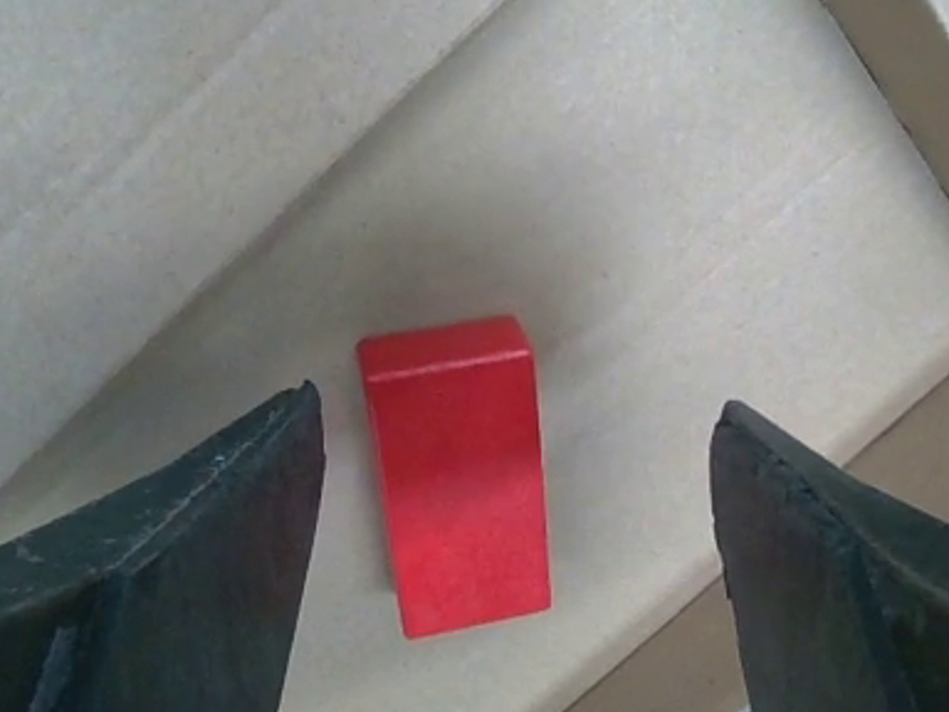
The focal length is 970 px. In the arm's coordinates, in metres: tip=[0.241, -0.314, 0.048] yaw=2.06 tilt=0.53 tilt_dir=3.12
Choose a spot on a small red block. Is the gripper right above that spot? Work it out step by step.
Small red block: pixel (451, 391)
Spot straight below the gripper: (490, 382)
Error right in the picture ≈ -0.007 m
Error up in the picture ≈ -0.001 m
Picture right, in the arm's axes = (cos(yaw), sin(yaw)) = (cos(2.06), sin(2.06)) = (-0.470, 0.883)
Picture up, in the arm's axes = (-sin(yaw), cos(yaw)) = (-0.883, -0.470)
Move = error right × picture right + error up × picture up = -0.007 × (-0.470, 0.883) + (-0.001) × (-0.883, -0.470) = (0.004, -0.006) m
Target = tip + move = (0.241, -0.314) + (0.004, -0.006) = (0.245, -0.320) m
Length of the move = √(0.004² + (-0.006)²) = 0.007 m
Lined up (within 0.02 m)? 0.007 < 0.02, so yes
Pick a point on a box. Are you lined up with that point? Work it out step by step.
Box: pixel (752, 186)
Spot straight below the gripper: (490, 382)
Error right in the picture ≈ 0.052 m
Error up in the picture ≈ 0.026 m
Picture right, in the arm's axes = (cos(yaw), sin(yaw)) = (cos(2.06), sin(2.06)) = (-0.470, 0.883)
Picture up, in the arm's axes = (-sin(yaw), cos(yaw)) = (-0.883, -0.470)
Move = error right × picture right + error up × picture up = 0.052 × (-0.470, 0.883) + 0.026 × (-0.883, -0.470) = (-0.047, 0.034) m
Target = tip + move = (0.241, -0.314) + (-0.047, 0.034) = (0.194, -0.280) m
Length of the move = √((-0.047)² + 0.034²) = 0.058 m
Lined up (within 0.02 m)? 0.058 ≥ 0.02, so no
